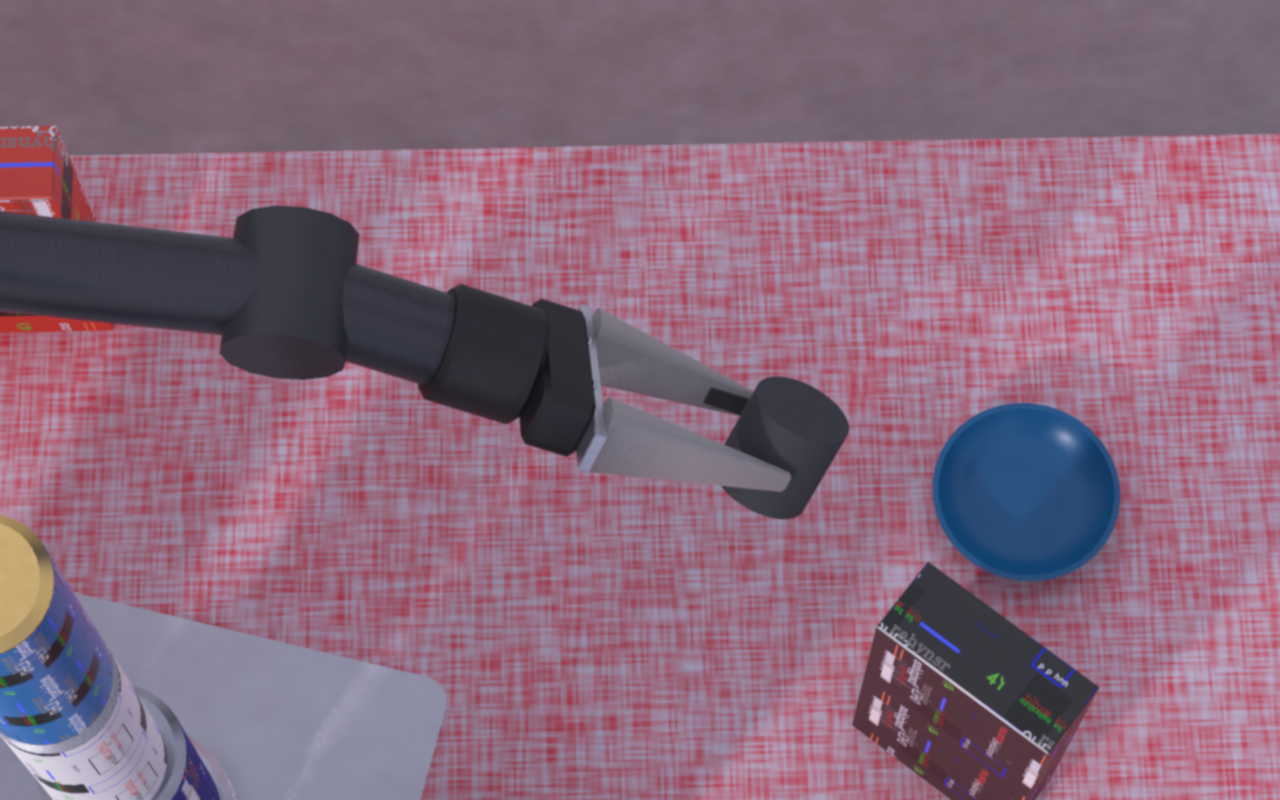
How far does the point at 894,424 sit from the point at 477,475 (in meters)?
0.211

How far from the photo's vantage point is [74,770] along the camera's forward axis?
47.64 inches

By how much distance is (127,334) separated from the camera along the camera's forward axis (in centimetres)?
155.2

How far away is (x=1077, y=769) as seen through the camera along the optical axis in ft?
4.829

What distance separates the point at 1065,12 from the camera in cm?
183.3

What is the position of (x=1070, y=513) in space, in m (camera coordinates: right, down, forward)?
(0.213, 0.056, 1.512)

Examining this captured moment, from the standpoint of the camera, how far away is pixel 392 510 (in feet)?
4.983

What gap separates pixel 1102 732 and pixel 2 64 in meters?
0.817

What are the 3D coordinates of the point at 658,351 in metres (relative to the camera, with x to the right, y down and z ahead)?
(0.009, -0.023, 1.419)

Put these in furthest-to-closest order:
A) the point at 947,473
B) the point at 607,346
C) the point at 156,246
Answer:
the point at 947,473 → the point at 607,346 → the point at 156,246

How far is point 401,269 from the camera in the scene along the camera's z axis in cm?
156.3

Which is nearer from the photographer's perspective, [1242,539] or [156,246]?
[156,246]

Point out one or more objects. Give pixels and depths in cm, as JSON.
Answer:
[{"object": "box", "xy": [968, 695], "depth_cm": 130.7}]

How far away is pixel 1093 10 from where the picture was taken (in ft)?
6.009

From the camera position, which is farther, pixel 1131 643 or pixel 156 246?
pixel 1131 643

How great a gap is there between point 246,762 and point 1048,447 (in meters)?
0.425

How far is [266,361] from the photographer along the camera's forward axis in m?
1.347

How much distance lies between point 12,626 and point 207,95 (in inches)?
35.65
